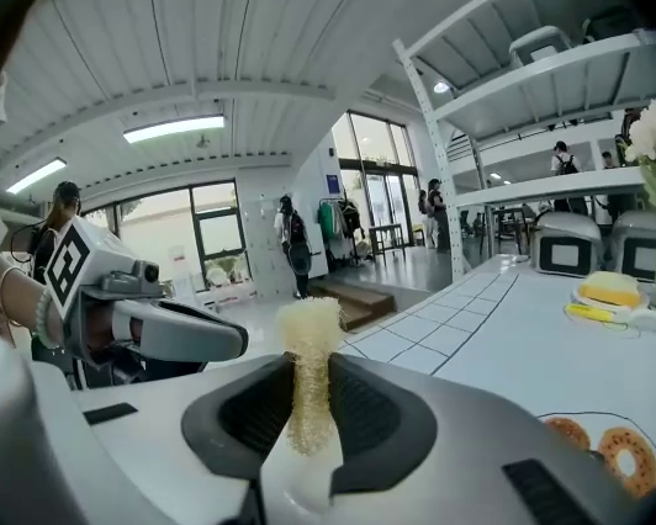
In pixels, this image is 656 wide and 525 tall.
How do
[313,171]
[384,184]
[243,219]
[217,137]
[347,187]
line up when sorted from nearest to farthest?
[217,137] → [243,219] → [313,171] → [347,187] → [384,184]

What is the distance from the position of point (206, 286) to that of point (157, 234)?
1.436 metres

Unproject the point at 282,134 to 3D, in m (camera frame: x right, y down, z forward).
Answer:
(-0.738, -2.194, 2.782)

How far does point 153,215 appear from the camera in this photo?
271.1 cm

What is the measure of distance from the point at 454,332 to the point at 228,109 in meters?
3.012

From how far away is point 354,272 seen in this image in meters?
3.195

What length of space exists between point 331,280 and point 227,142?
115.94 inches

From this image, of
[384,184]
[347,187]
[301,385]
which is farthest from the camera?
[384,184]

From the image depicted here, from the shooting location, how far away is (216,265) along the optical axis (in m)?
3.299

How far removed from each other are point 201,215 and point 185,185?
71.1 centimetres

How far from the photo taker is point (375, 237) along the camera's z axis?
424.4 cm

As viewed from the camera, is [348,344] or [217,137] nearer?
[348,344]

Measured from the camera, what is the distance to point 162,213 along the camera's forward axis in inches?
109.86

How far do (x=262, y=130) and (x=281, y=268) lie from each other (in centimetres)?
237.4

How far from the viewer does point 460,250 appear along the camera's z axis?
764mm

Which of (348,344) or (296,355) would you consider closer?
(296,355)

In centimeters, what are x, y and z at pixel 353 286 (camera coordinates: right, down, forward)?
(36.0, 34.0, 263.1)

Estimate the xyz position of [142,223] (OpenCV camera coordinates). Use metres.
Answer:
(-3.578, -0.776, 2.614)

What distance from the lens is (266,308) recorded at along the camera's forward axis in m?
2.785

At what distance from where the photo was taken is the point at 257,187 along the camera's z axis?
11.151 ft

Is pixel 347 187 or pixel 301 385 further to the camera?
pixel 347 187

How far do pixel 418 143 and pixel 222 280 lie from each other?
709.1 centimetres

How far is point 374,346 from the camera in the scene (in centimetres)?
24.9
